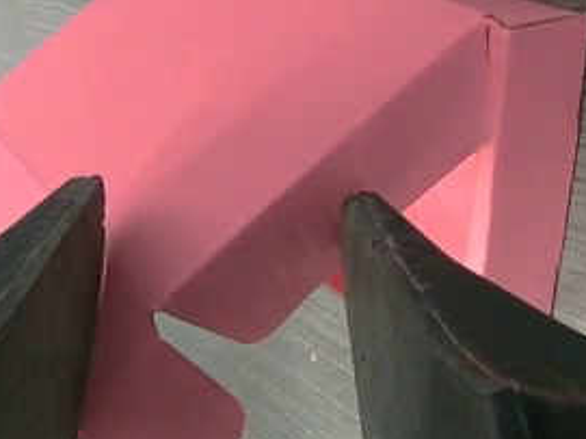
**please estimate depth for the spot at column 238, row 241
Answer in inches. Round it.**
6 in

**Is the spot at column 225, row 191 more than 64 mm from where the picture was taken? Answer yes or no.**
yes

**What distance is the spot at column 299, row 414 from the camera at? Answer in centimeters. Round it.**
30 cm

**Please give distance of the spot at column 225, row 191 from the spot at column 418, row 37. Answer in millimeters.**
46 mm

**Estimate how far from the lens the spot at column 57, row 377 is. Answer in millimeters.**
113 mm

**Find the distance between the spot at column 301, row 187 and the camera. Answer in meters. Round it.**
0.14 m

